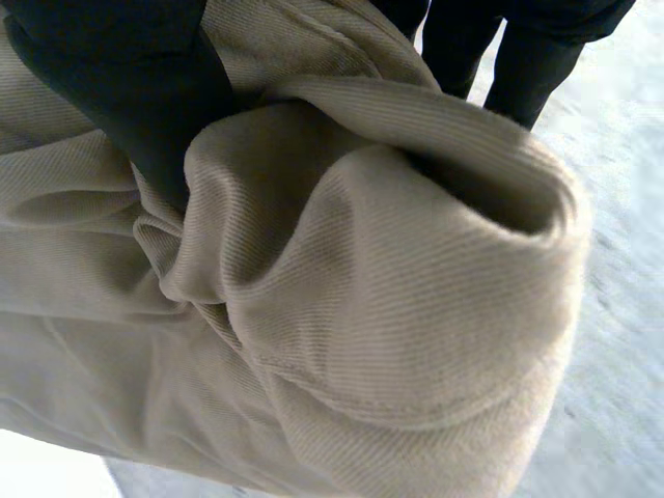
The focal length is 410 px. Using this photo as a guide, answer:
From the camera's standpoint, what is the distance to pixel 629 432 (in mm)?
464

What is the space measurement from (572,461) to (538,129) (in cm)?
42.3

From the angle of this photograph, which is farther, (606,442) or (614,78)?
(614,78)

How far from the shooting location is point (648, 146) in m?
0.557

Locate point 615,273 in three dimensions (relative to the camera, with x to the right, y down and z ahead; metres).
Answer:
(0.364, 0.035, 0.513)

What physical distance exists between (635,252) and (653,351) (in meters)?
0.122

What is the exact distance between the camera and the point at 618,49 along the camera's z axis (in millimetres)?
597

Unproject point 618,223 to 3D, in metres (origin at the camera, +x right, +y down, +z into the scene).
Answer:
(0.380, -0.029, 0.530)

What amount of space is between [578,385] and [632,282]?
15.0 centimetres

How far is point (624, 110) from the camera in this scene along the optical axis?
1.875ft

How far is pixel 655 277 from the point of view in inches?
20.07

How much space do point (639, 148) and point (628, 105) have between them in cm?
6.8

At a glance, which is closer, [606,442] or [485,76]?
[606,442]

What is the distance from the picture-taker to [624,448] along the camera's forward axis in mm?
460

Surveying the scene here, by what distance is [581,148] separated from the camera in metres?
0.559

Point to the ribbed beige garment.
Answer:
(342, 301)

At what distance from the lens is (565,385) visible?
481 mm
